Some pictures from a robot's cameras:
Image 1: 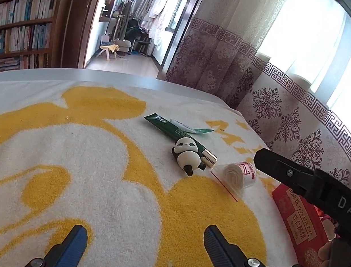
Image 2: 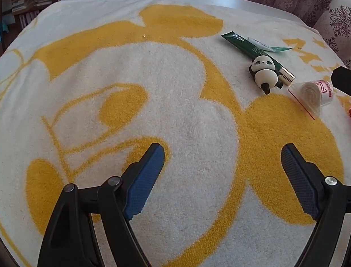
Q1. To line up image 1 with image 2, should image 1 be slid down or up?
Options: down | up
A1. up

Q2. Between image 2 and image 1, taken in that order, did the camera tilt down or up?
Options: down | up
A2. up

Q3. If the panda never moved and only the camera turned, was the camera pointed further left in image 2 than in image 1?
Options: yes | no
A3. yes

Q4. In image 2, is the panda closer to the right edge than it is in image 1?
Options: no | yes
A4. yes

